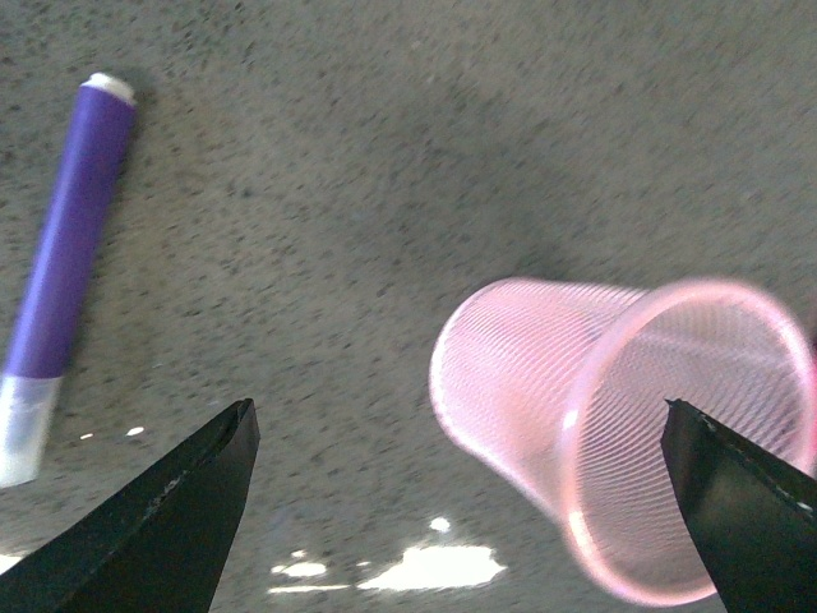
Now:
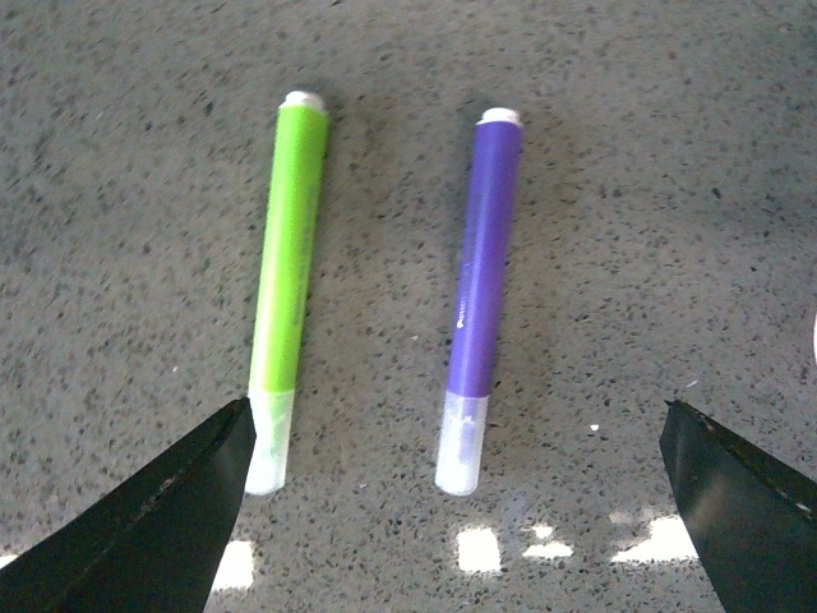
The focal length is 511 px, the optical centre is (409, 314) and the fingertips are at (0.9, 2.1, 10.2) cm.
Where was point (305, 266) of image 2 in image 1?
out of view
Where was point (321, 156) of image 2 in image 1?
out of view
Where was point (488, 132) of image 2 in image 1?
[83, 95]
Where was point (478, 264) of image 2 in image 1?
[51, 234]
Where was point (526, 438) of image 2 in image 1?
[112, 433]
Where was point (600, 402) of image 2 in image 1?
[204, 404]
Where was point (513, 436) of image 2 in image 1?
[96, 428]
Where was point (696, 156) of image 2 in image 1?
[334, 174]
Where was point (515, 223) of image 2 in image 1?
[125, 202]
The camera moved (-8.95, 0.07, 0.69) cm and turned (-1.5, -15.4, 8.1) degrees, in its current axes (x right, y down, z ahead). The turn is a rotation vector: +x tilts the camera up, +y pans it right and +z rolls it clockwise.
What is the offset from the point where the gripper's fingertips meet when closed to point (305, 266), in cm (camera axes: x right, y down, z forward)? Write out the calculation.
Same point in image 1: out of view, so can't triangulate
Estimated depth ≈ 16.8 cm
Right of the camera = (x − centre x) × depth ÷ focal length = (305 − 409) × 16.8 ÷ 511 = -3.4 cm
Down from the camera = (y − centre y) × depth ÷ focal length = (266 − 314) × 16.8 ÷ 511 = -1.6 cm
Offset = (right, down, depth) − fingertips = (-3.4, -1.6, 16.8) − (0.9, 2.1, 10.2) = (-4.3, -3.7, 6.6) cm
Would the fingertips close on that exact spot? no
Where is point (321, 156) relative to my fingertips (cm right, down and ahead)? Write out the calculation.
Same point in image 1: out of view, so can't triangulate
Estimated depth ≈ 16.8 cm
Right of the camera = (x − centre x) × depth ÷ focal length = (321 − 409) × 16.8 ÷ 511 = -2.9 cm
Down from the camera = (y − centre y) × depth ÷ focal length = (156 − 314) × 16.8 ÷ 511 = -5.2 cm
Offset = (right, down, depth) − fingertips = (-2.9, -5.2, 16.8) − (0.9, 2.1, 10.2) = (-3.8, -7.3, 6.6) cm
Would the fingertips close on that exact spot? no
